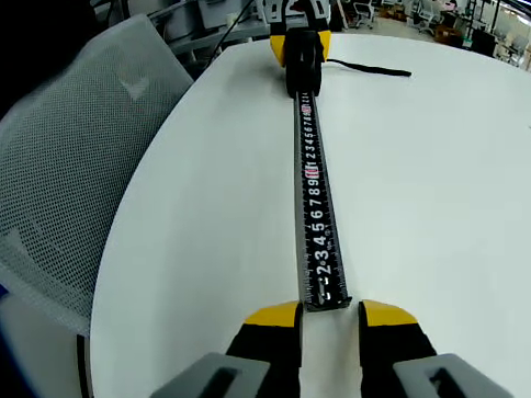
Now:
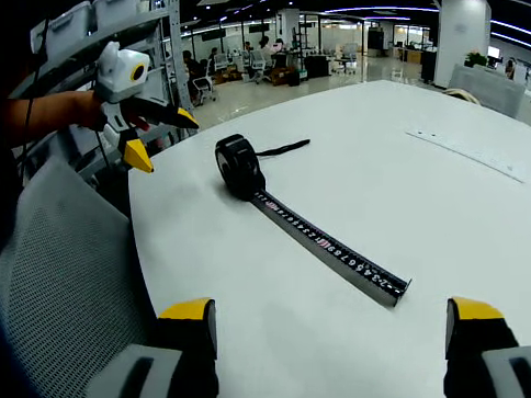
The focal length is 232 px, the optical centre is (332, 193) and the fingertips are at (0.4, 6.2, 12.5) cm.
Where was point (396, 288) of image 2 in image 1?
[331, 294]
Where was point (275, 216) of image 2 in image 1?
[298, 120]
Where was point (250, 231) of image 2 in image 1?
[270, 127]
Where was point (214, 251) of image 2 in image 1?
[222, 130]
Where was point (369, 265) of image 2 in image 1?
[330, 233]
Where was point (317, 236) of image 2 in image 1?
[315, 160]
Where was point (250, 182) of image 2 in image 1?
[303, 78]
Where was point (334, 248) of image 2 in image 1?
[316, 183]
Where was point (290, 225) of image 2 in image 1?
[301, 134]
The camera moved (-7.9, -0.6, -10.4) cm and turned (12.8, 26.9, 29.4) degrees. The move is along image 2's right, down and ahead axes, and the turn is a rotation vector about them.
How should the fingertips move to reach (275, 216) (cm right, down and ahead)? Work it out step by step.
Match in image 1: (298, 120)
Lens distortion: small
Without the rotation = (298, 120) rotated by (-12.8, -26.9, -29.4) degrees = (150, 225)
Disparity in x = 150 - 275 = -125 px
Pixels from centre = 150 - 332 = -182 px
Depth = (focal length · move right - pixels from centre · move ahead) / disparity = (232 · (-7.9) - (-182) · (-10.4)) / (-125) = (-1832.8 - 1892.8) / (-125) = -3725.6 / (-125) = 29.8 cm
Right of the camera ≈ -7.5 cm
Down from the camera ≈ 3.1 cm
From the fingertips = (right, down, depth) - fingertips = (-7.5, 3.1, 29.8) - (0.4, 6.2, 12.5) = (-7.9, -3.1, 17.3) cm
Between the fingers? no
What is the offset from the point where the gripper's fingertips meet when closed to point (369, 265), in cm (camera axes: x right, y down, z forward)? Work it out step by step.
Match in image 1: (330, 233)
Lens distortion: small
Without the rotation = (330, 233) rotated by (-12.8, -26.9, -29.4) degrees = (253, 321)
Disparity in x = 253 - 369 = -116 px
Pixels from centre = 253 - 332 = -79 px
Depth = (focal length · move right - pixels from centre · move ahead) / disparity = (232 · (-7.9) - (-79) · (-10.4)) / (-116) = (-1832.8 - 821.6) / (-116) = -2654.4 / (-116) = 22.9 cm
Right of the camera ≈ 3.7 cm
Down from the camera ≈ 7.5 cm
From the fingertips = (right, down, depth) - fingertips = (3.7, 7.5, 22.9) - (0.4, 6.2, 12.5) = (3.3, 1.3, 10.4) cm
Between the fingers? no
